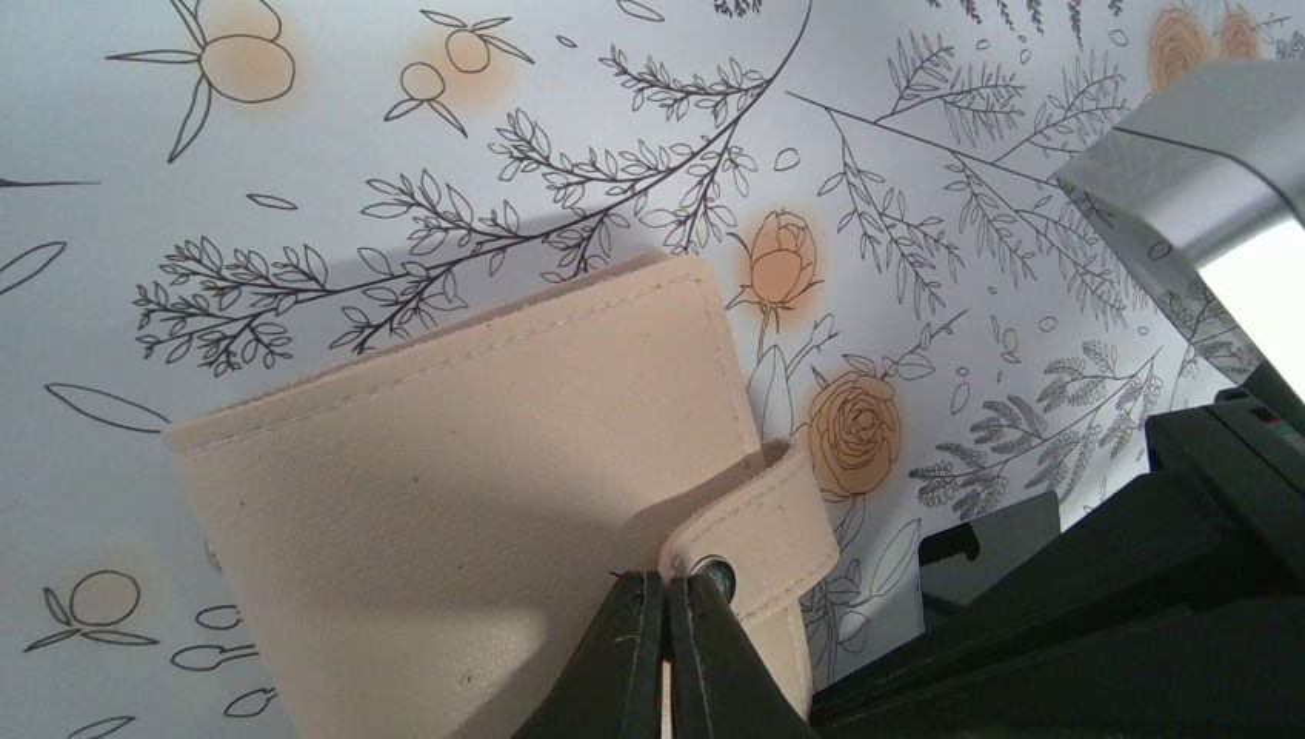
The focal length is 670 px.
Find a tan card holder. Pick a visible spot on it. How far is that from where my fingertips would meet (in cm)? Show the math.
Where the fingertips would meet: at (668, 608), depth ≈ 9.5 cm
Tan card holder: at (462, 462), depth ≈ 9.0 cm
Forward = object depth − fingertip depth = 9.0 − 9.5 = -0.5 cm
Right of the fingertips ≈ -2.8 cm
Down from the fingertips ≈ -2.2 cm
Total distance = √(forward² + right² + down²) = √((-0.5)² + (-2.8)² + (-2.2)²) = 3.6 cm
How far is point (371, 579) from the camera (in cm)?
8.7
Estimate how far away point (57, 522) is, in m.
0.079
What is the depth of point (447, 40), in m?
0.101
